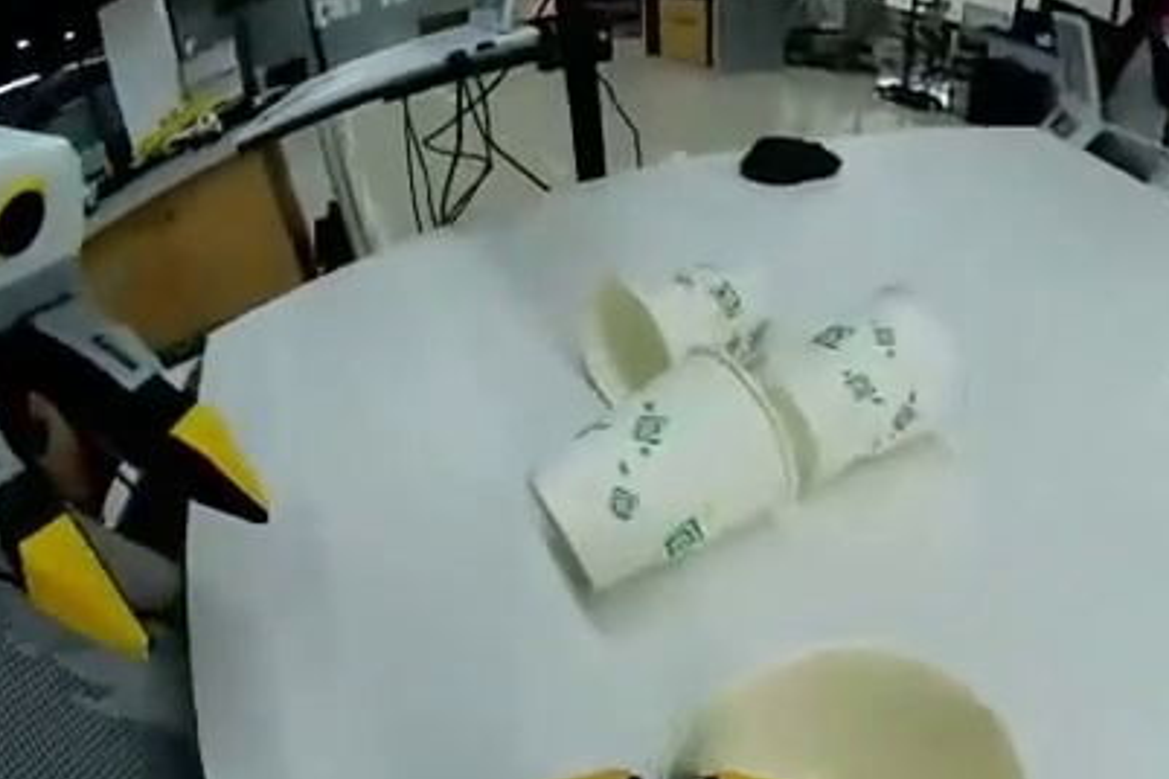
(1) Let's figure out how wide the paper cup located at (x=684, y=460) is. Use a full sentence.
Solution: Measured across, the paper cup located at (x=684, y=460) comes to 5.9 centimetres.
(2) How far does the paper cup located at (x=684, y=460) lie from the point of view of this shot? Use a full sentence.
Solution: The camera sees the paper cup located at (x=684, y=460) at a depth of 21.1 centimetres.
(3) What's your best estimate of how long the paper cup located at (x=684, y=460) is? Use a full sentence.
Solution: The longest side of the paper cup located at (x=684, y=460) is approximately 8.6 centimetres.
